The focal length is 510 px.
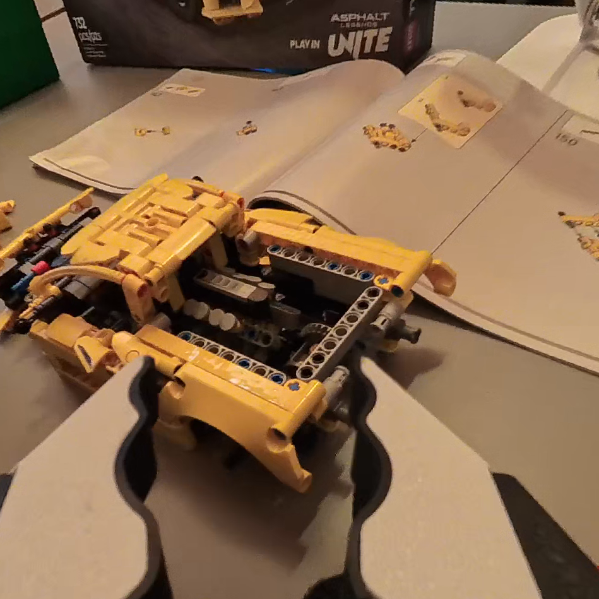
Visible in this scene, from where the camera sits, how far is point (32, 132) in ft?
1.735

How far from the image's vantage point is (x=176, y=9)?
0.547 m

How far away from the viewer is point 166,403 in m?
0.195

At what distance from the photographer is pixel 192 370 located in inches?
7.46

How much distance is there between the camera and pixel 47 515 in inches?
2.90

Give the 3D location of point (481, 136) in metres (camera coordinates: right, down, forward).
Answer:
(0.105, -0.088, 0.341)

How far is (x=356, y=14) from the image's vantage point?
1.534 ft

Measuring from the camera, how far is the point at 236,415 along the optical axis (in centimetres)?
17.4

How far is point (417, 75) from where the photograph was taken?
38.1cm

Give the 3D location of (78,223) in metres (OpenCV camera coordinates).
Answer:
(-0.140, -0.042, 0.326)

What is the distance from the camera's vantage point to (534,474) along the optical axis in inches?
7.46
